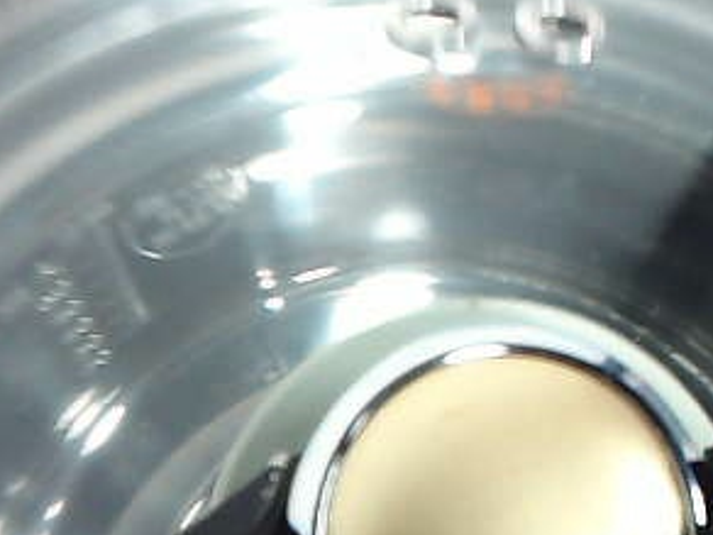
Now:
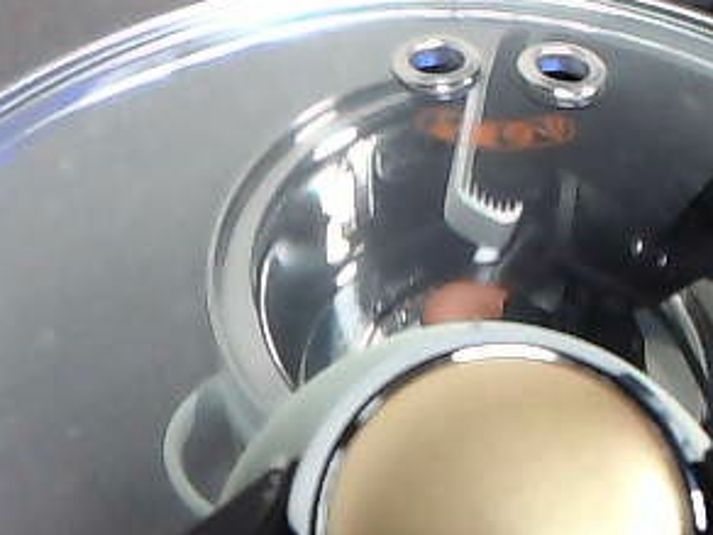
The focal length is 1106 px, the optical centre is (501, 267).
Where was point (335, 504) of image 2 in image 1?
moved
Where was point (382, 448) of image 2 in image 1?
moved
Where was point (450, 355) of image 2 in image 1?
moved
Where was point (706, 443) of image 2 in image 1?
moved
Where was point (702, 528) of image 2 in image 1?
moved
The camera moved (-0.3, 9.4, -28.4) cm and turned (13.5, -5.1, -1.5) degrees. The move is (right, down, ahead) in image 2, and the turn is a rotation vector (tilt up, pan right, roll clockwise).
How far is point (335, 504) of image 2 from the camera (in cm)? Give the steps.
In image 1: it moved, so can't triangulate
Depth ≈ 10.8 cm
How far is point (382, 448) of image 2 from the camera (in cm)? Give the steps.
In image 1: it moved, so can't triangulate
Depth ≈ 11.0 cm
